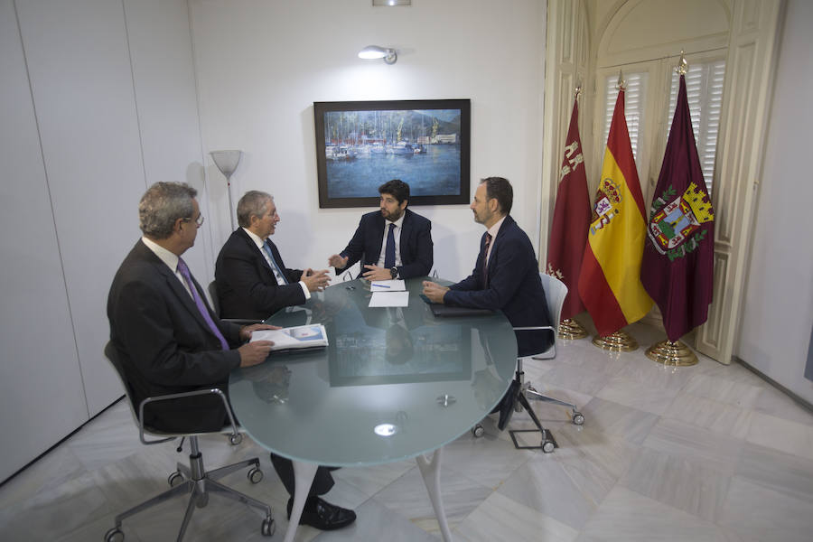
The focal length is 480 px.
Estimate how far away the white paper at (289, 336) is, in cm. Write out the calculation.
Opposite edges: (249, 341), (326, 335)
Physical span ≈ 33.3 cm
Span in pixels = √((326 - 249)² + (341 - 335)²) = 77 px
Distance = focal length · physical span / span in pixels = 480 · 33.3 / 77 = 207.6 cm
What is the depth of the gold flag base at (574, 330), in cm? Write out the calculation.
Opposite edges: (558, 332), (586, 332)
Physical span ≈ 25.9 cm
Span in pixels = 586 - 558 = 28 px
Distance = focal length · physical span / span in pixels = 480 · 25.9 / 28 = 444.0 cm
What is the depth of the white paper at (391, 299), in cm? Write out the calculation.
Opposite edges: (369, 299), (408, 299)
Physical span ≈ 22.4 cm
Span in pixels = 408 - 369 = 39 px
Distance = focal length · physical span / span in pixels = 480 · 22.4 / 39 = 275.7 cm
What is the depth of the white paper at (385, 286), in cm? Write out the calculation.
Opposite edges: (370, 286), (405, 285)
Physical span ≈ 22.4 cm
Span in pixels = √((405 - 370)² + (286 - 285)²) = 35 px
Distance = focal length · physical span / span in pixels = 480 · 22.4 / 35 = 307.2 cm
